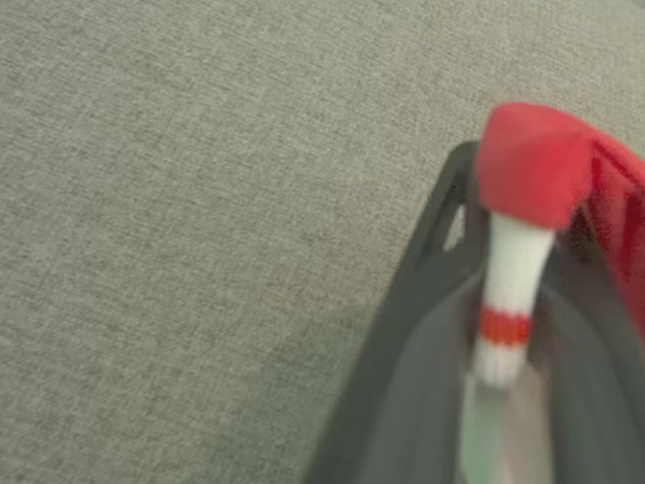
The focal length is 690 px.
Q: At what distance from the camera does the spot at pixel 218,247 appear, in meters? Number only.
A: 0.192
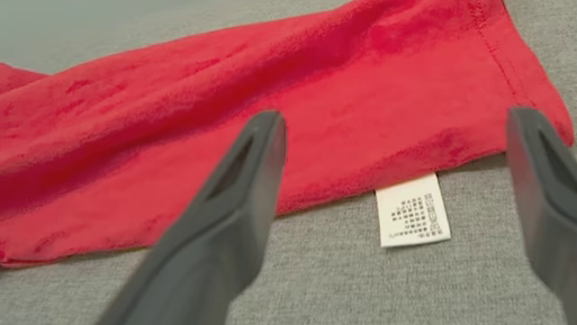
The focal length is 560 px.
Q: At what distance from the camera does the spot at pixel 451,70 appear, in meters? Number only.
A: 0.259
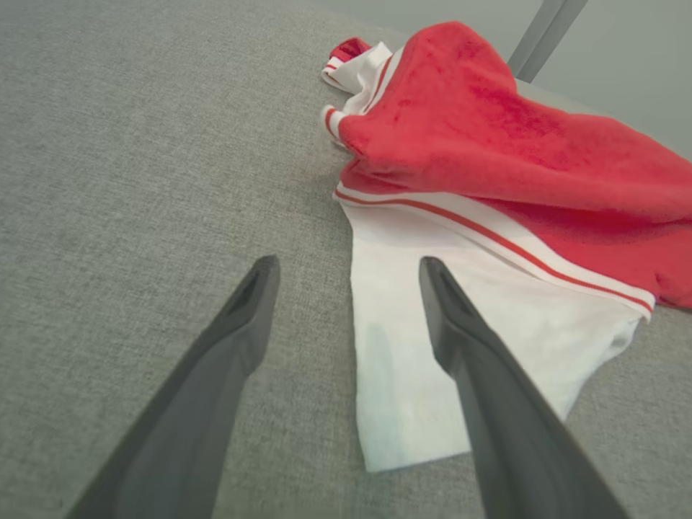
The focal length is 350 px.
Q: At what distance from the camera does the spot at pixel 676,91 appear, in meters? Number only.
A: 0.626
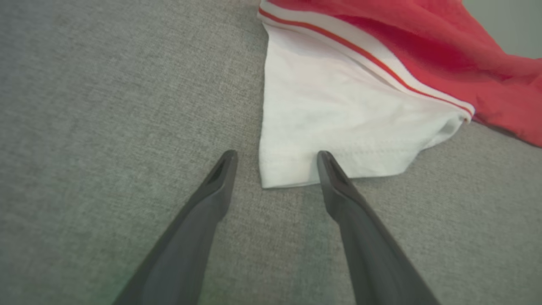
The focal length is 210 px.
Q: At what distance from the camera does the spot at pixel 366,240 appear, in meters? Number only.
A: 0.064
